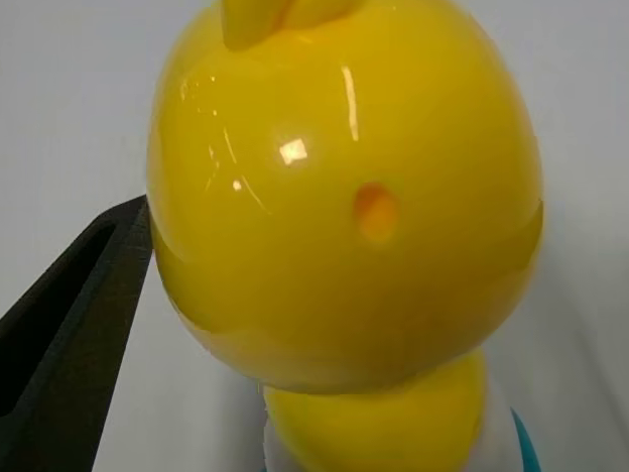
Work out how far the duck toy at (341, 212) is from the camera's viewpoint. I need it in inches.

2.5 inches

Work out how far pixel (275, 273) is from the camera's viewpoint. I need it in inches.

2.6 inches

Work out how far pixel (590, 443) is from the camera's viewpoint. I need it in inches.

6.1 inches

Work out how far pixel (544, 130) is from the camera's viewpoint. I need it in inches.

8.4 inches

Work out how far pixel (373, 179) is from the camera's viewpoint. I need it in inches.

2.5 inches

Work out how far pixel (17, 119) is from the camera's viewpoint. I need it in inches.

9.7 inches

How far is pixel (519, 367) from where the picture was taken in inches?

6.6 inches

